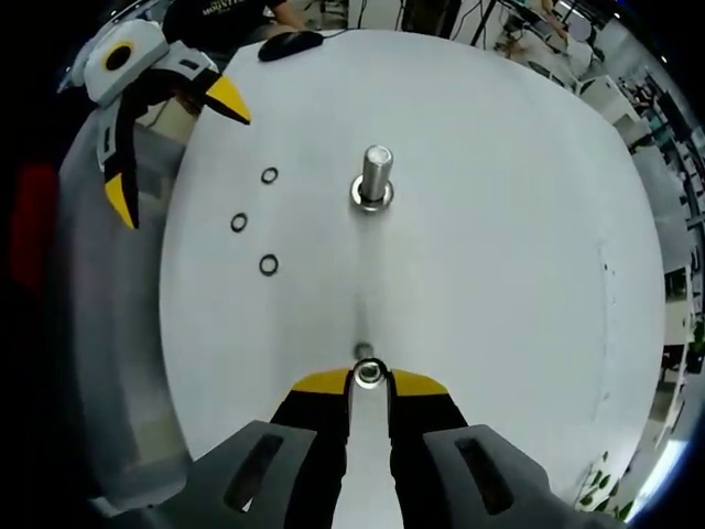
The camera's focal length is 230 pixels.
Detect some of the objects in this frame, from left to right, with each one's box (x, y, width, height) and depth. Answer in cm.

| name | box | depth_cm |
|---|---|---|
| silver metal ring | [350, 175, 44, 39] | 18.6 |
| silver metal ring | [354, 358, 32, 31] | 12.7 |

